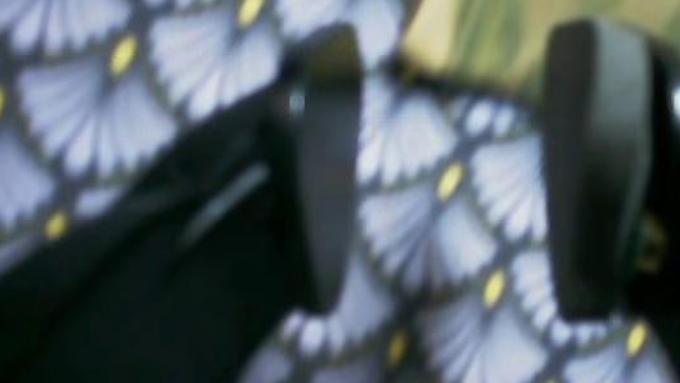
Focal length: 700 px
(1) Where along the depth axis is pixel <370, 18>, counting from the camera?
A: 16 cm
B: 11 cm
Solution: A
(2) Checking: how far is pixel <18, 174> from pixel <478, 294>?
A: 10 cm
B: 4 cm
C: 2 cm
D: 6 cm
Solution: A
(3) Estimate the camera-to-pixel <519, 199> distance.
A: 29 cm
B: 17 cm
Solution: B
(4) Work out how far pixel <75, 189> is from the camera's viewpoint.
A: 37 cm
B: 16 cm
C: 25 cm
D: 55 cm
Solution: B
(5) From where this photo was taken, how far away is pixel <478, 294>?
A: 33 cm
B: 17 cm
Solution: B
